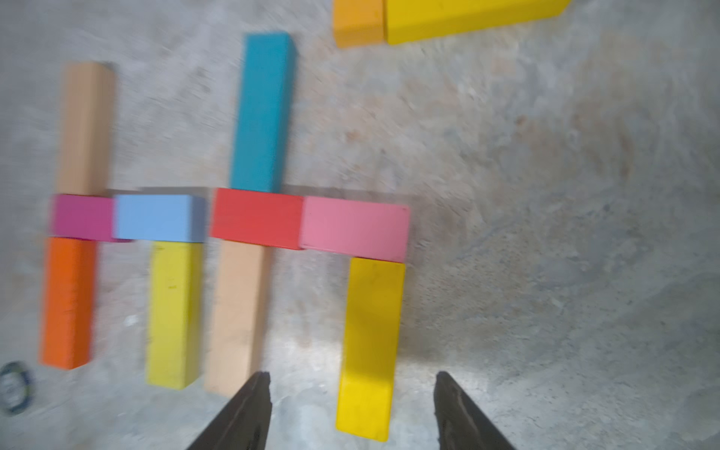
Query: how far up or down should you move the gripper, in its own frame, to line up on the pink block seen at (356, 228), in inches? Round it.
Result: The gripper should go 1 inch up.
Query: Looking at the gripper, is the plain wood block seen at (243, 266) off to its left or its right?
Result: Left for the plain wood block seen at (243, 266).
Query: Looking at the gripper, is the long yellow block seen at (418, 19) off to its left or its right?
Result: Right for the long yellow block seen at (418, 19).
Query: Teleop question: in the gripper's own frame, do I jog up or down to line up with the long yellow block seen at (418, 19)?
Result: It's up in the gripper's frame.
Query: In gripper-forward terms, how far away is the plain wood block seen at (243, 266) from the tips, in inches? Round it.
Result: About 3 inches, forward only.
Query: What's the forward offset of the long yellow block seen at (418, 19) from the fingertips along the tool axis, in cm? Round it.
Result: Estimated 11 centimeters.
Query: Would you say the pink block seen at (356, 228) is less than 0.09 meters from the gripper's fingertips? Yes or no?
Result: Yes
